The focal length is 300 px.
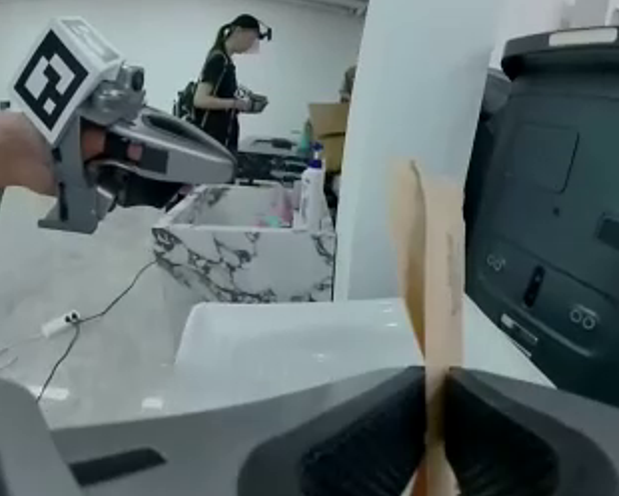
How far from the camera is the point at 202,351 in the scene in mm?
452

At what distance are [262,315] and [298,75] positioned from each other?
364.3 centimetres

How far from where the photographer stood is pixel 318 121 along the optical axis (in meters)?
1.93

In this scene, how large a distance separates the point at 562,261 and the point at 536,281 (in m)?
0.07

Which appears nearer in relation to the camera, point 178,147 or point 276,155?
point 178,147

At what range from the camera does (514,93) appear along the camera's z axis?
0.48m

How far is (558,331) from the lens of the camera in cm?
40.6

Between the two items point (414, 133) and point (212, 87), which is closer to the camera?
point (414, 133)

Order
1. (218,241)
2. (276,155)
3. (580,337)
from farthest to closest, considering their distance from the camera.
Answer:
(276,155) > (218,241) > (580,337)

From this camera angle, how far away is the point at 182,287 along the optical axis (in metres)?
0.84

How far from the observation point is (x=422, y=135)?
0.55m

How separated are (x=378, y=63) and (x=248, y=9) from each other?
387.3cm

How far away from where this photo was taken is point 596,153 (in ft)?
1.03

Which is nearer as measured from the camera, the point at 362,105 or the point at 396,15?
the point at 396,15

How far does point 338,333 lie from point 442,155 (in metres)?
0.41

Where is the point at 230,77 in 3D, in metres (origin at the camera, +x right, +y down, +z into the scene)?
(-0.542, -1.012, 1.794)

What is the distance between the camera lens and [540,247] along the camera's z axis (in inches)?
17.33

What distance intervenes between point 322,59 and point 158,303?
352.7 cm

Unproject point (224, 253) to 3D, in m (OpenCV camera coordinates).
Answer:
(-0.212, 0.013, 0.803)

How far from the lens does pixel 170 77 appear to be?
3576 millimetres

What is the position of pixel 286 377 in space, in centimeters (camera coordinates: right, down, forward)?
(-3.8, 17.3, 41.6)

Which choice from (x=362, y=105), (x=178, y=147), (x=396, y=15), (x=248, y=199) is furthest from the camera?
(x=248, y=199)

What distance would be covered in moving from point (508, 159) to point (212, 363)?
642 millimetres
